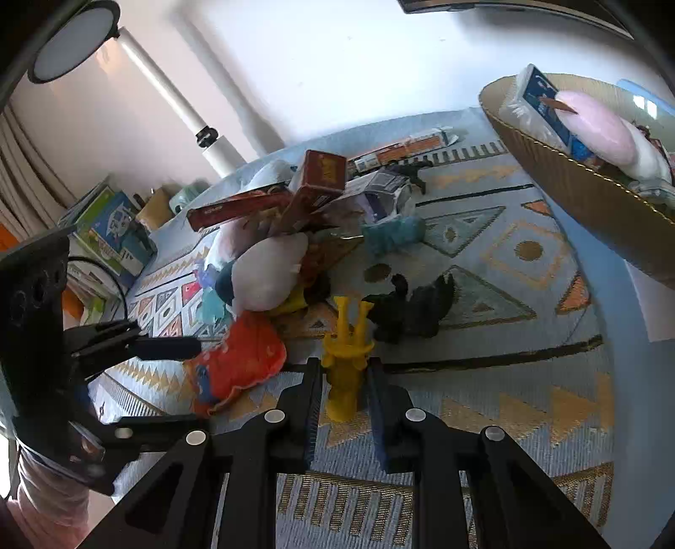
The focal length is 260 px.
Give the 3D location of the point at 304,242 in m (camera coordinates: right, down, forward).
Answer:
(-0.022, -0.035, 0.172)

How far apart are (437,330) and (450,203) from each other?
0.107 m

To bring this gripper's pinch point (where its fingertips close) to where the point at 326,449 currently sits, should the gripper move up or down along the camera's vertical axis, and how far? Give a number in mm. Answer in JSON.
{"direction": "down", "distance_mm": 42}

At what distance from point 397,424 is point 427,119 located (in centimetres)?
34.5

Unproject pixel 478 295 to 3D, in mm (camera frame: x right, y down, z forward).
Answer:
(77, 1, 126)

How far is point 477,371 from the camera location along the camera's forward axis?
10.5 cm

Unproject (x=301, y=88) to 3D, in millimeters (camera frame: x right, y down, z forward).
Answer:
(-55, -316, 304)

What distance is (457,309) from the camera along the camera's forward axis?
0.128 meters

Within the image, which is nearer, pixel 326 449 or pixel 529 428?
pixel 529 428

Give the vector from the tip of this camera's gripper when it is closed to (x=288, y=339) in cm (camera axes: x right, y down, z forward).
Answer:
(-3.4, -0.6, 4.2)

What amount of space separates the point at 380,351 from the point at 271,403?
74 mm

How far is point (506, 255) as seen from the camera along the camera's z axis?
0.427 feet

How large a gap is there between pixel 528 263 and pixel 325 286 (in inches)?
5.22

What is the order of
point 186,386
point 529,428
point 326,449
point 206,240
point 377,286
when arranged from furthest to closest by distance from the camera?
point 206,240 → point 186,386 → point 377,286 → point 326,449 → point 529,428

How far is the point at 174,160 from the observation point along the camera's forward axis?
422mm

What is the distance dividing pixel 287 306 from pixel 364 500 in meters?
0.128

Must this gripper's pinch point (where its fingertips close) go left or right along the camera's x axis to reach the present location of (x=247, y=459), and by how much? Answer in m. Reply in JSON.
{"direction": "left", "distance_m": 0.025}

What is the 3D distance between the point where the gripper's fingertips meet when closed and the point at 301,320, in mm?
56

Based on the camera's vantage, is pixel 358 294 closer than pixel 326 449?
No

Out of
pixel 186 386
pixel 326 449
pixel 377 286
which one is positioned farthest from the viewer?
pixel 186 386

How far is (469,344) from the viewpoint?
114 millimetres

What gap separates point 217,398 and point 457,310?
0.500ft

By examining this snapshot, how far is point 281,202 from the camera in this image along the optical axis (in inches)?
7.43

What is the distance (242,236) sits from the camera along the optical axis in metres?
0.191

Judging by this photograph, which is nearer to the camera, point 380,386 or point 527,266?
point 380,386

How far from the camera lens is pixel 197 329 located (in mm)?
236

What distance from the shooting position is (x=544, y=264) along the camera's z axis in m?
0.113
